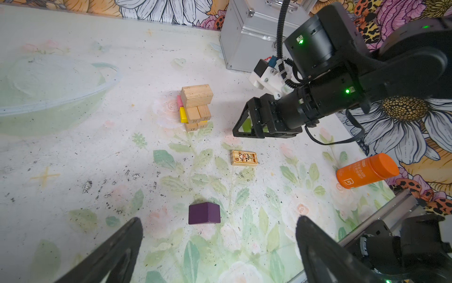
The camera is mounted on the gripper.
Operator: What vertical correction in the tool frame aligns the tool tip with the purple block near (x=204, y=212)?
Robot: Down by 139 mm.
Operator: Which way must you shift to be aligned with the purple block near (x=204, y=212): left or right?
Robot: Left.
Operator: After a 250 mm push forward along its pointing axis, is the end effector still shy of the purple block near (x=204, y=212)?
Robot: No.
